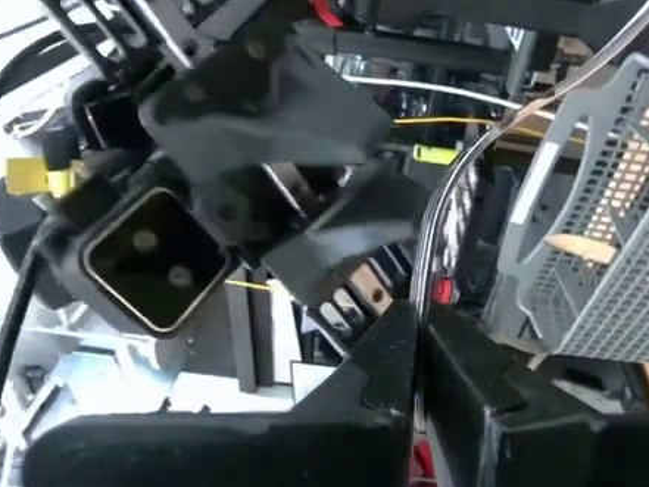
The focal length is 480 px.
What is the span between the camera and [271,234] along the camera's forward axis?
0.19 meters

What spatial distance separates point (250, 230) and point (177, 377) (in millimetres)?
3920

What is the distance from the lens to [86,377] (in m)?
3.47

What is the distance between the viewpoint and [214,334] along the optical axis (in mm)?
3774

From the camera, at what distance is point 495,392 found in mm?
63

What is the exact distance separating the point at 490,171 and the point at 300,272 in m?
1.80

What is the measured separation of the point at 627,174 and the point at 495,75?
0.44m

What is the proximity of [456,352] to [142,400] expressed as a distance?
153.51 inches

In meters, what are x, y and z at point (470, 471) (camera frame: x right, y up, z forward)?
(0.022, -0.034, 0.069)

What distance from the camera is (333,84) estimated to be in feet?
0.47

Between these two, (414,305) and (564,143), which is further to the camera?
(564,143)

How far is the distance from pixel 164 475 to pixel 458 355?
0.169ft

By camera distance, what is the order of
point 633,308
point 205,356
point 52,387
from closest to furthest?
point 633,308 < point 52,387 < point 205,356

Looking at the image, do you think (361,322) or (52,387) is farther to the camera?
(52,387)

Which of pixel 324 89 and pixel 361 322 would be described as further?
pixel 361 322

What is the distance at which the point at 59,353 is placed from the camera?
11.335 feet

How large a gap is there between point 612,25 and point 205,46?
0.39m

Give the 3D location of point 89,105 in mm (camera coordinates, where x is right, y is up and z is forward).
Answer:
(-101, 60, 215)

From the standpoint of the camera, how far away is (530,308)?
22.64 inches

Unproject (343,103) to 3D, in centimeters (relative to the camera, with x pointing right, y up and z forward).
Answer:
(0.6, 3.9, 13.5)

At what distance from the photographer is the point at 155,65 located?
0.18 meters

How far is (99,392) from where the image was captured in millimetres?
3485

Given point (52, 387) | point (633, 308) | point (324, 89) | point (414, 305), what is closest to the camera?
point (414, 305)
